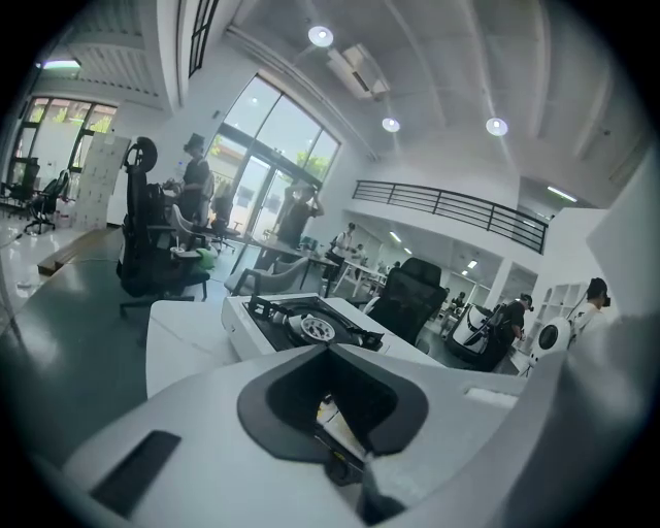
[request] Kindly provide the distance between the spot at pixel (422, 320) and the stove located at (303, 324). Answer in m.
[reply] 1.18 m
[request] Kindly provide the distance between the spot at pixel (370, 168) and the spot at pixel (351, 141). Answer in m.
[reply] 1.24 m
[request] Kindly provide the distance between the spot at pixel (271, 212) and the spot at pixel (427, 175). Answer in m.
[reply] 4.82 m
